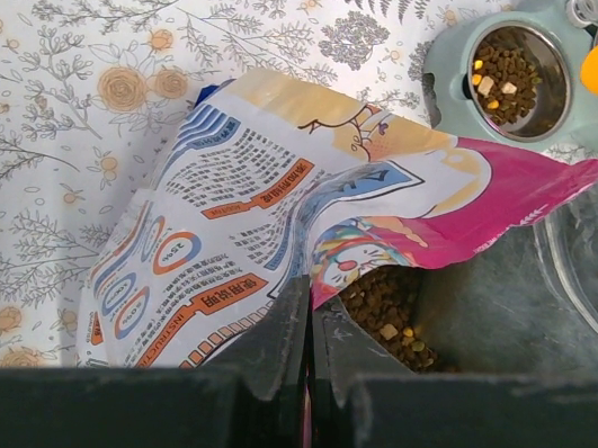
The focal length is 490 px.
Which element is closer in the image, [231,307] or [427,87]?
[231,307]

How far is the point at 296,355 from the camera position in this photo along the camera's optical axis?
0.087 m

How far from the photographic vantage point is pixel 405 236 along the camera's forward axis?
14.2 cm

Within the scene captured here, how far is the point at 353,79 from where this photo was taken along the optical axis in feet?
1.546

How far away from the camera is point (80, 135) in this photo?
410mm

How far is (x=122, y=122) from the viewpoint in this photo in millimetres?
419

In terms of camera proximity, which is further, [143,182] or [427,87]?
[427,87]

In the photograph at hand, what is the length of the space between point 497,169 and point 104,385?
0.519 feet

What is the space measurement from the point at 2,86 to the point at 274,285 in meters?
0.361

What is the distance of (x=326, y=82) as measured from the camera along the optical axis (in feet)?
1.519

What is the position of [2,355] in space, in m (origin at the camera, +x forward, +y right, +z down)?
(0.387, -0.234, 0.104)

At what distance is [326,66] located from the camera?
0.465 metres

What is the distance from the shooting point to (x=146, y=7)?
1.408 feet

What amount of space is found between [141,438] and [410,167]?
0.492 ft

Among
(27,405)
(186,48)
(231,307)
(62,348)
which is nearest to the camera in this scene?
(27,405)

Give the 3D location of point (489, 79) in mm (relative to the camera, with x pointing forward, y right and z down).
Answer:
(465, 186, -141)

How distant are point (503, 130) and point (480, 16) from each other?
0.132 meters

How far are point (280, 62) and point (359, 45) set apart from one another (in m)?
0.083

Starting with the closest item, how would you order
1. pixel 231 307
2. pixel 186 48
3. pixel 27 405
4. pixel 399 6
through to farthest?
pixel 27 405 → pixel 231 307 → pixel 186 48 → pixel 399 6

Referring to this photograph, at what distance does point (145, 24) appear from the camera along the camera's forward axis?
428 millimetres

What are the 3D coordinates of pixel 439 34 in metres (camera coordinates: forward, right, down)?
(0.495, 0.146, -0.196)

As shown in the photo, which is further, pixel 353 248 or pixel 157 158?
pixel 157 158
